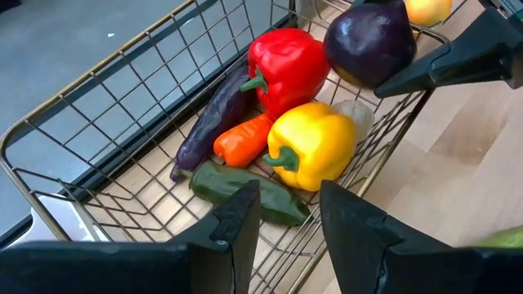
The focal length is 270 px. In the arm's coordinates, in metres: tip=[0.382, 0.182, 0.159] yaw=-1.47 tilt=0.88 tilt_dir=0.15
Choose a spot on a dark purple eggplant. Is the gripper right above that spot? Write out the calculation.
Dark purple eggplant: pixel (369, 43)
Spot straight below the gripper: (284, 256)
Gap right in the picture ≈ 0.059 m
Gap up in the picture ≈ 0.111 m
Picture right, in the arm's axes = (cos(yaw), sin(yaw)) = (cos(-1.47), sin(-1.47)) = (0.101, -0.995)
Picture up, in the arm's axes = (-sin(yaw), cos(yaw)) = (0.995, 0.101)
Move = gap right × picture right + gap up × picture up = 0.059 × (0.101, -0.995) + 0.111 × (0.995, 0.101) = (0.116, -0.047) m
New position = tip + move = (0.382, 0.182) + (0.116, -0.047) = (0.498, 0.135) m
Distance to move = √(0.116² + (-0.047)²) = 0.125 m
Lined up (within 0.02 m)? 0.125 ≥ 0.02, so no
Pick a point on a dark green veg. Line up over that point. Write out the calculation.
Dark green veg: pixel (216, 180)
Spot straight below the gripper: (284, 256)
Gap right in the picture ≈ -0.063 m
Gap up in the picture ≈ 0.065 m
Picture right, in the arm's axes = (cos(yaw), sin(yaw)) = (cos(-1.47), sin(-1.47)) = (0.101, -0.995)
Picture up, in the arm's axes = (-sin(yaw), cos(yaw)) = (0.995, 0.101)
Move = gap right × picture right + gap up × picture up = -0.063 × (0.101, -0.995) + 0.065 × (0.995, 0.101) = (0.058, 0.069) m
New position = tip + move = (0.382, 0.182) + (0.058, 0.069) = (0.440, 0.251) m
Distance to move = √(0.058² + 0.069²) = 0.090 m
Lined up before the move (within 0.02 m)? 0.090 ≥ 0.02, so no
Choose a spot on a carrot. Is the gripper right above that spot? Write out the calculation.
Carrot: pixel (240, 143)
Spot straight below the gripper: (284, 256)
Gap right in the picture ≈ -0.041 m
Gap up in the picture ≈ 0.103 m
Picture right, in the arm's axes = (cos(yaw), sin(yaw)) = (cos(-1.47), sin(-1.47)) = (0.101, -0.995)
Picture up, in the arm's axes = (-sin(yaw), cos(yaw)) = (0.995, 0.101)
Move = gap right × picture right + gap up × picture up = -0.041 × (0.101, -0.995) + 0.103 × (0.995, 0.101) = (0.098, 0.051) m
New position = tip + move = (0.382, 0.182) + (0.098, 0.051) = (0.480, 0.233) m
Distance to move = √(0.098² + 0.051²) = 0.110 m
Lined up (within 0.02 m)? 0.110 ≥ 0.02, so no
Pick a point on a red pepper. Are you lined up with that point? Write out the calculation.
Red pepper: pixel (289, 69)
Spot straight below the gripper: (284, 256)
Gap right in the picture ≈ 0.009 m
Gap up in the picture ≈ 0.150 m
Picture right, in the arm's axes = (cos(yaw), sin(yaw)) = (cos(-1.47), sin(-1.47)) = (0.101, -0.995)
Picture up, in the arm's axes = (-sin(yaw), cos(yaw)) = (0.995, 0.101)
Move = gap right × picture right + gap up × picture up = 0.009 × (0.101, -0.995) + 0.150 × (0.995, 0.101) = (0.150, 0.006) m
New position = tip + move = (0.382, 0.182) + (0.150, 0.006) = (0.532, 0.188) m
Distance to move = √(0.150² + 0.006²) = 0.150 m
Lined up (within 0.02 m)? 0.150 ≥ 0.02, so no
